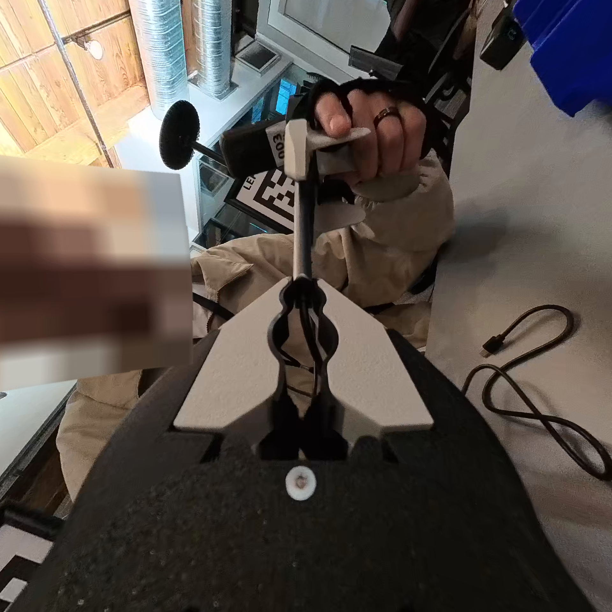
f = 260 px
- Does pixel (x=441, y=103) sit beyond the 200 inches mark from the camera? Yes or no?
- no
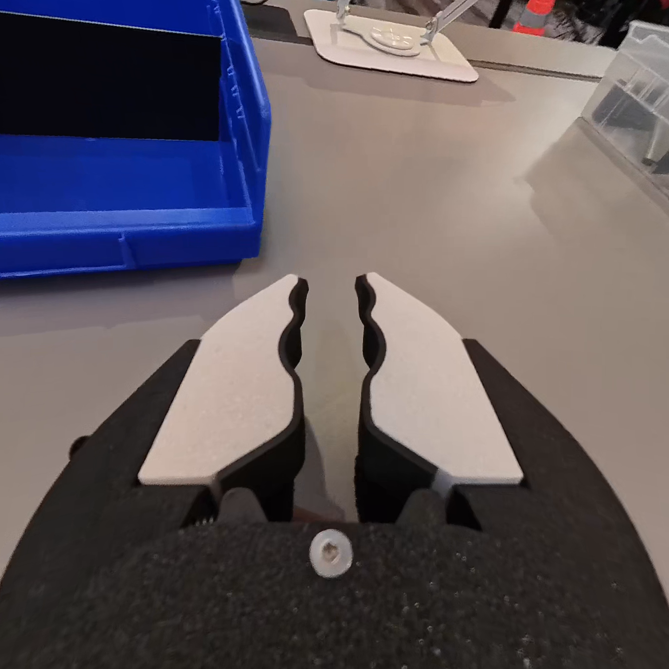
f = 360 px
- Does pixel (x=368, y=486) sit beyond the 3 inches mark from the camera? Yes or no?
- yes
